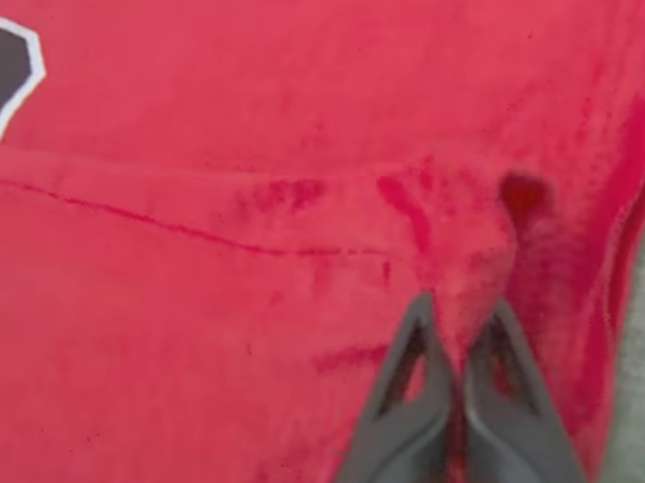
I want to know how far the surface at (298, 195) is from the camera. The depth is 13.2 centimetres.
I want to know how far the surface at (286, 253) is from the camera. The depth is 12.9 centimetres.
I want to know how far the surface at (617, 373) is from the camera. The depth is 9.9 centimetres.
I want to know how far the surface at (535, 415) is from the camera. The depth is 7.6 centimetres.
